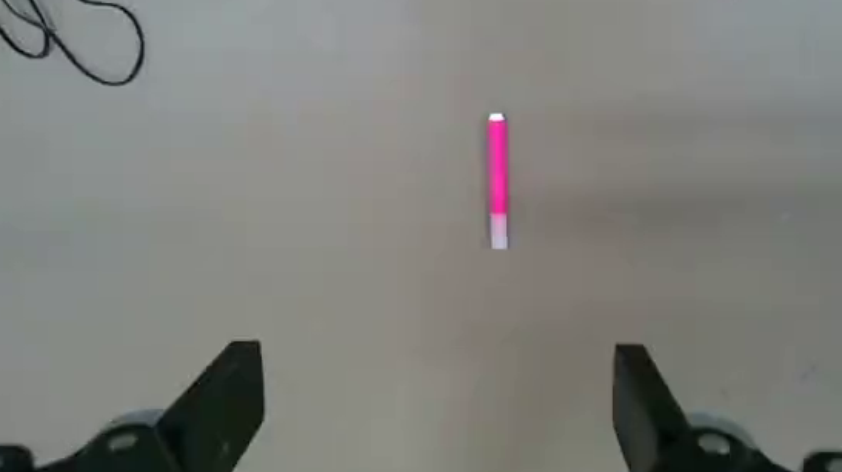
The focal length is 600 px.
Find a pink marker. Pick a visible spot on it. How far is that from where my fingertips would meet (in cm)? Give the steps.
Where the fingertips would meet: pixel (442, 352), depth ≈ 15.6 cm
Pink marker: pixel (496, 120), depth ≈ 56.9 cm
Ahead = object depth - fingertip depth = 56.9 - 15.6 = 41.3 cm
Right of the fingertips ≈ 3.0 cm
Down from the fingertips ≈ -8.7 cm
Total distance = sqrt(ahead^2 + right^2 + down^2) = sqrt(41.3^2 + 3.0^2 + (-8.7)^2) = 42.3 cm
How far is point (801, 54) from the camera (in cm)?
56.6
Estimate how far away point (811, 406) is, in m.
0.624
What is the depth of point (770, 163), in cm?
58.2
